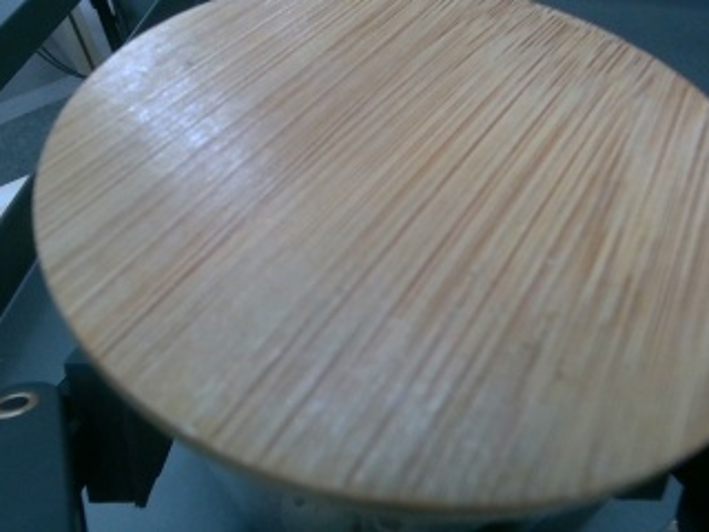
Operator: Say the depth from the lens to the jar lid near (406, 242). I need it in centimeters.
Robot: 6.2 centimeters
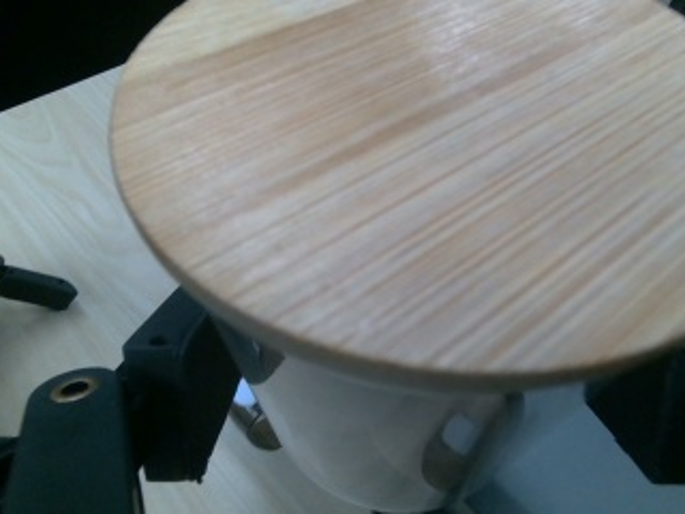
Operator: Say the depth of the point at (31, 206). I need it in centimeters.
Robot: 36.5 centimeters
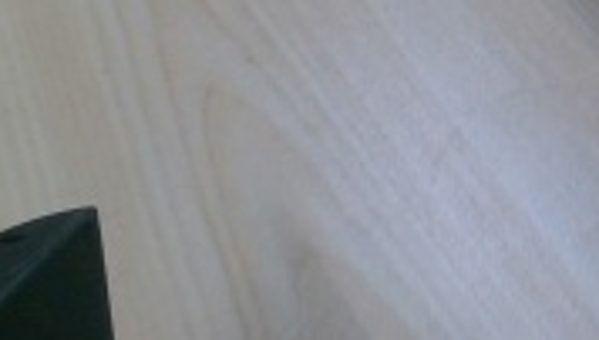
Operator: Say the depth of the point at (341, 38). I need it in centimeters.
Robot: 17.5 centimeters
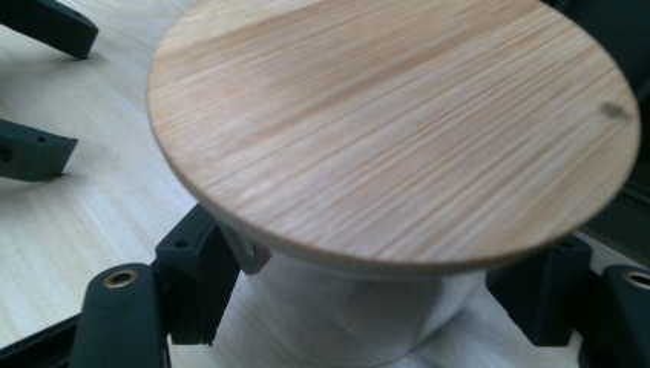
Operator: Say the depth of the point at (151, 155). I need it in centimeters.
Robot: 14.9 centimeters
